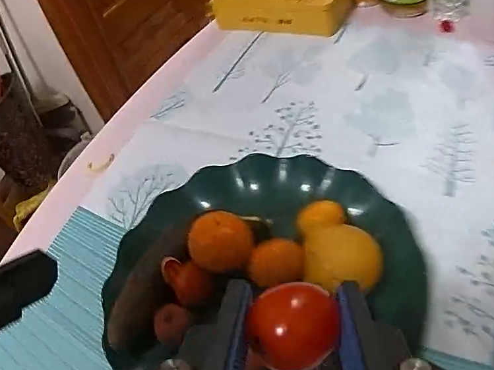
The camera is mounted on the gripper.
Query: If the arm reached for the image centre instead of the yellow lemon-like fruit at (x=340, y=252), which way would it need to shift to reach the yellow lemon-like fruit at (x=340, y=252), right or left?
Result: right
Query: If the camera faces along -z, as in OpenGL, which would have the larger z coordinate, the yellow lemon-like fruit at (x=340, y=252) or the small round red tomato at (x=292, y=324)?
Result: the small round red tomato
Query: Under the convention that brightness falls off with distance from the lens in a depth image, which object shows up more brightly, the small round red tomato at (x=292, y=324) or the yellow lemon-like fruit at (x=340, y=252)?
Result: the small round red tomato
